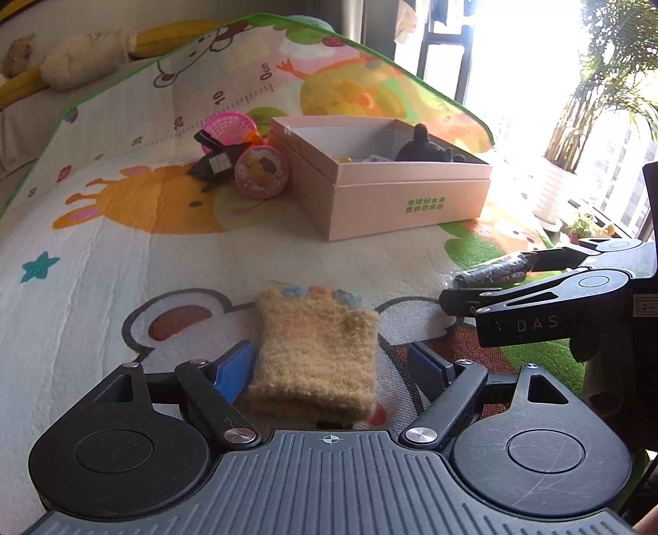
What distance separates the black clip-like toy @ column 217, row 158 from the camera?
approx. 361mm
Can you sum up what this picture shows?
A black gripper is positioned around a fuzzy tan fabric item, with an open pink box and some small items behind it, in a bright room.
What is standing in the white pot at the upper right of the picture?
A leafy green plant
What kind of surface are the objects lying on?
They are lying on a light-colored mat printed with cartoon animals.
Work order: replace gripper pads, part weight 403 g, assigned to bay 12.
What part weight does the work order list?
The work order lists a part weight of 403 g.
